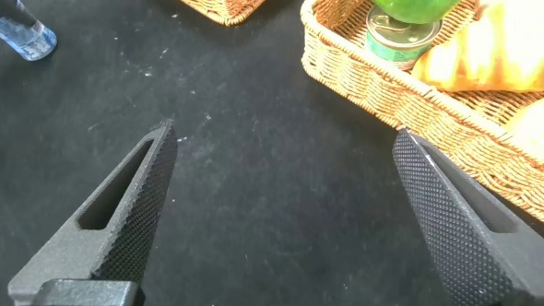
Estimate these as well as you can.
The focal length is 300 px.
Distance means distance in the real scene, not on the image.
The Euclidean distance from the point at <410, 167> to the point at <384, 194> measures 6.3 inches.
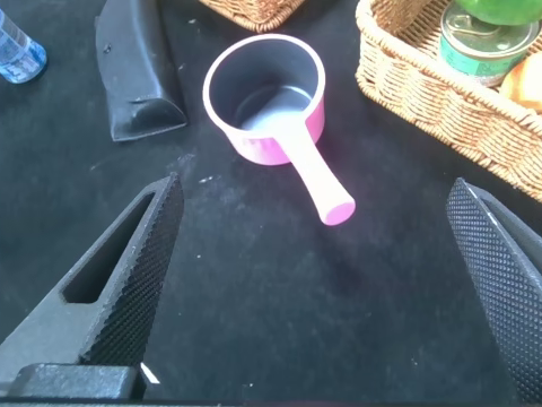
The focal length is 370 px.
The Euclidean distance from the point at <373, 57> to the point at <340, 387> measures 9.1 inches.
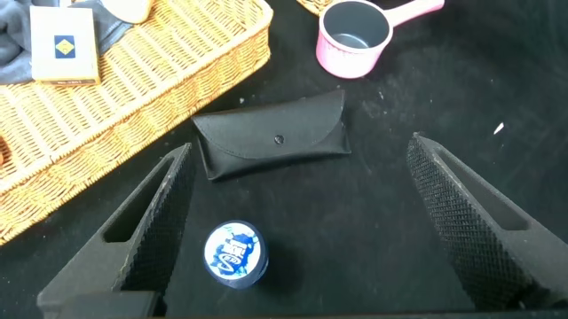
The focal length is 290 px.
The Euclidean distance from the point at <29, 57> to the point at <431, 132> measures 19.5 inches.
